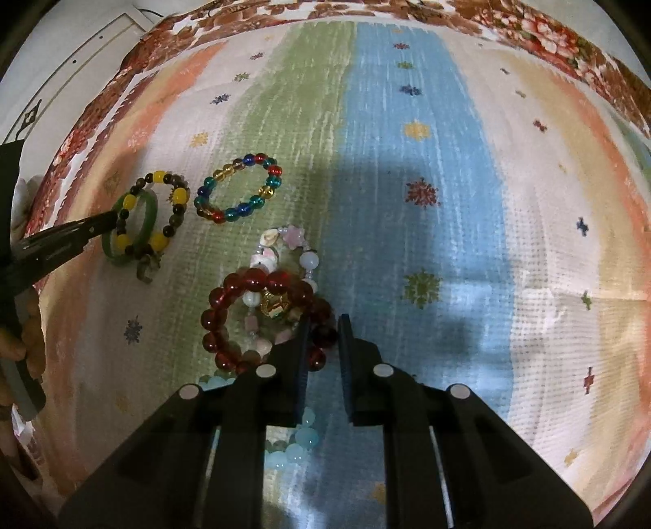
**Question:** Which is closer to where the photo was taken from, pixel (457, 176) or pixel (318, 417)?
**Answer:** pixel (318, 417)

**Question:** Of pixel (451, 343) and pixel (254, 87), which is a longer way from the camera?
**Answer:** pixel (254, 87)

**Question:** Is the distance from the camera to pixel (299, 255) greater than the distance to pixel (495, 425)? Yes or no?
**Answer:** yes

